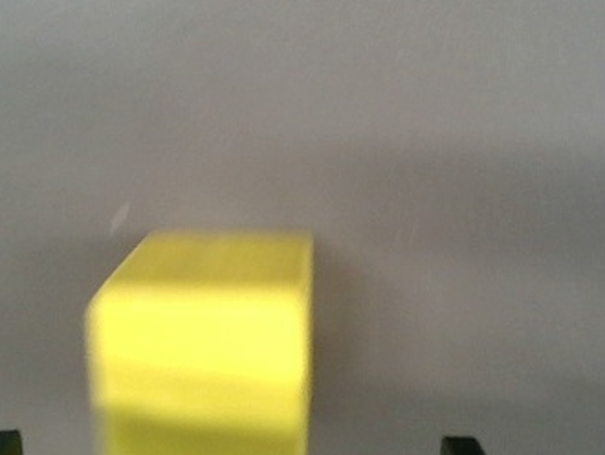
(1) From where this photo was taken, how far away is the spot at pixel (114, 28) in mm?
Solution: 192 mm
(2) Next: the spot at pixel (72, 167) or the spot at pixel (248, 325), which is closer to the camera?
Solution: The spot at pixel (248, 325)
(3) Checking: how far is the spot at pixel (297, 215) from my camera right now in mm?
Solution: 204 mm
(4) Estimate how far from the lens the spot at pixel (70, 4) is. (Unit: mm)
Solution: 191 mm
